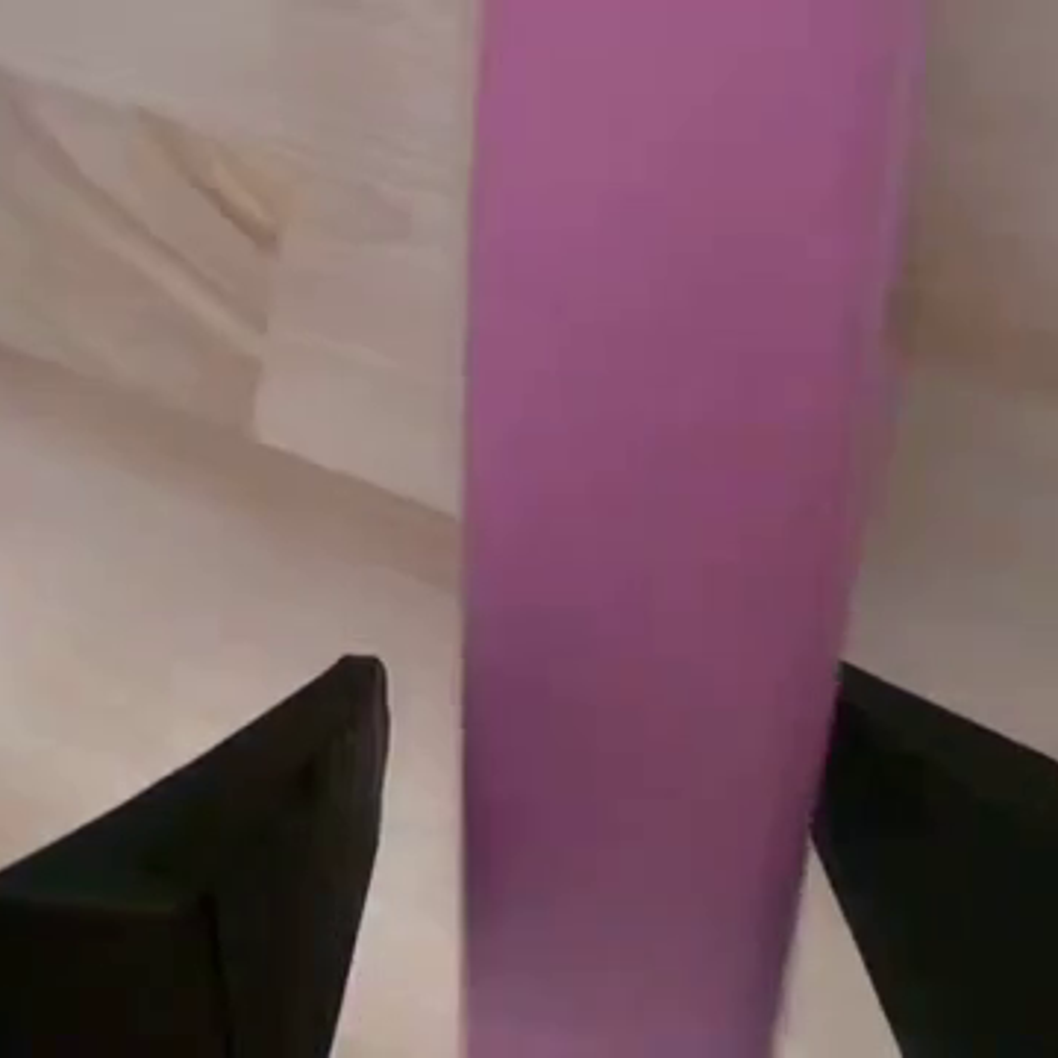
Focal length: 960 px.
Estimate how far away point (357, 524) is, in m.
0.164
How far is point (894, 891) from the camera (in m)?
0.084
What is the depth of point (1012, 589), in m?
0.132
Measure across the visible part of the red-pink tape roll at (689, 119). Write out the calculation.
Physical span ≈ 3.2 cm
Opposite edges: (467, 517), (855, 537)
Apparent span = √((855 - 467)² + (537 - 517)²) = 389 px
